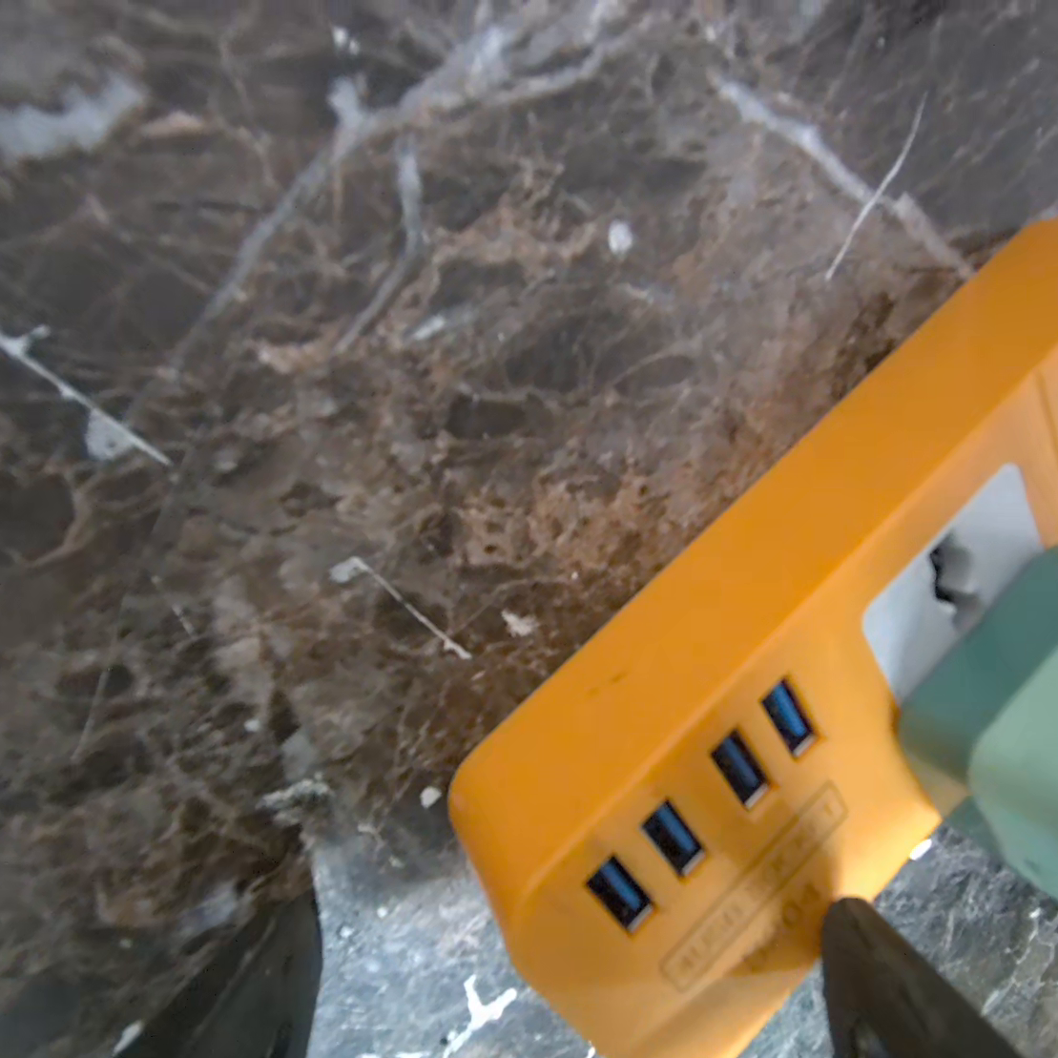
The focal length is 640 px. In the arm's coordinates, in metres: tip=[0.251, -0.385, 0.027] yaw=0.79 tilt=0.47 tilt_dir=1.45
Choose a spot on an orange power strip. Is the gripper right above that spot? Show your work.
Orange power strip: at (693, 793)
Spot straight below the gripper: (560, 934)
Error right in the picture ≈ 0.013 m
Error up in the picture ≈ 0.025 m
Picture right, in the arm's axes = (cos(yaw), sin(yaw)) = (cos(0.79), sin(0.79)) = (0.704, 0.710)
Picture up, in the arm's axes = (-sin(yaw), cos(yaw)) = (-0.710, 0.704)
Move = error right * picture right + error up * picture up = 0.013 * (0.704, 0.710) + 0.025 * (-0.710, 0.704) = (-0.009, 0.027) m
New position = tip + move = (0.251, -0.385) + (-0.009, 0.027) = (0.242, -0.358) m
Length of the move = sqrt((-0.009)^2 + 0.027^2) = 0.028 m
Lined up (within 0.02 m)? 0.028 >= 0.02, so no
